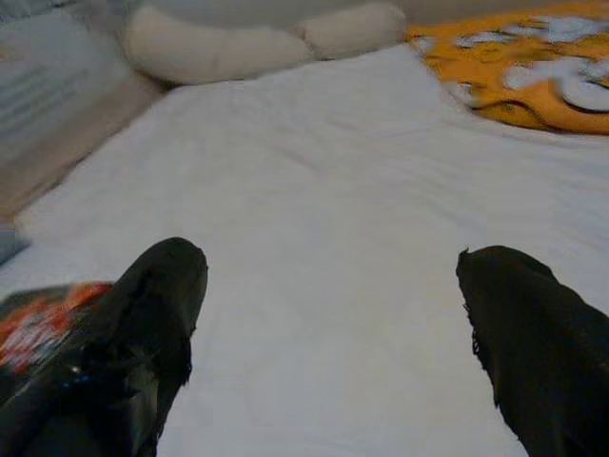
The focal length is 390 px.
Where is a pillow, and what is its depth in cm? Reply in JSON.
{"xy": [368, 28], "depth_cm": 99.1}
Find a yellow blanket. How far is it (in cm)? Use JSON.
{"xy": [531, 69], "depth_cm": 66.8}
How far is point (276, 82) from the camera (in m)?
0.938
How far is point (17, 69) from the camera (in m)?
0.738
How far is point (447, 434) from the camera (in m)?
0.241
